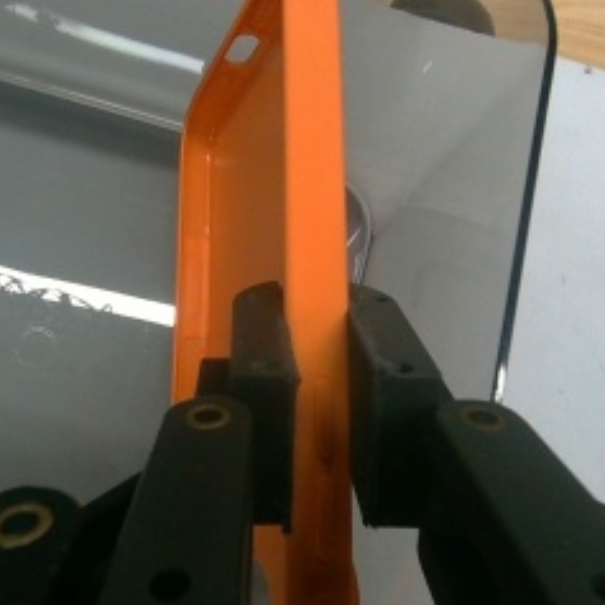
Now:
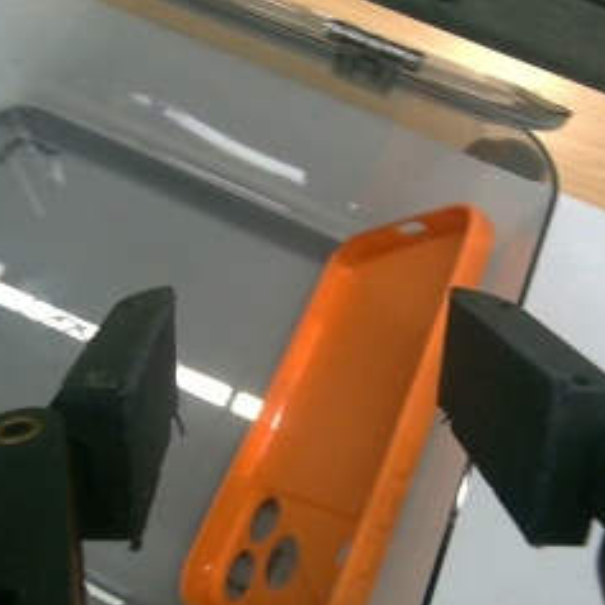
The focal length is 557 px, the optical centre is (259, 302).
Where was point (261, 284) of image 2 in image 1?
[153, 227]
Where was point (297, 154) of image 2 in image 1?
[174, 39]
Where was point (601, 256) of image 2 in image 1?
[573, 120]
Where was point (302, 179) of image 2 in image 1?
[186, 74]
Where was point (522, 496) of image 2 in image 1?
on the gripper
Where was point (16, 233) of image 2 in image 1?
out of view
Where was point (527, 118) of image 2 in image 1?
out of view
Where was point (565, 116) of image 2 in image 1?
out of view
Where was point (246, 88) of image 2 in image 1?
out of view
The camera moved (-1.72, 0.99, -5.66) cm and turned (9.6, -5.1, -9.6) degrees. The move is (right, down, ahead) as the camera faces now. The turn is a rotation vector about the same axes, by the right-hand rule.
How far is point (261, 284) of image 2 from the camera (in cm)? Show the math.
Same point in image 1: (153, 227)
Lens distortion: small
Corrected for the turn = (153, 227) rotated by (-9.6, 5.1, 9.6) degrees = (210, 309)
Shift in x = 210 − 261 = -51 px
Pixels from centre = 210 − 259 = -49 px
Depth = (focal length × move right − pixels from centre × move ahead) / shift = (557 × (-1.72) − (-49) × (-5.66)) / (-51) = (-958.04 − 277.34) / (-51) = -1235.38 / (-51) = 24.2 cm
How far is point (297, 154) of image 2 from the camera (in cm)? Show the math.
Same point in image 1: (174, 39)
Lens distortion: small
Corrected for the turn = (174, 39) rotated by (-9.6, 5.1, 9.6) degrees = (262, 141)
Shift in x = 262 − 297 = -35 px
Pixels from centre = 262 − 259 = 3 px
Depth = (focal length × move right − pixels from centre × move ahead) / shift = (557 × (-1.72) − 3 × (-5.66)) / (-35) = (-958.04 − (-16.98)) / (-35) = -941.06 / (-35) = 26.9 cm
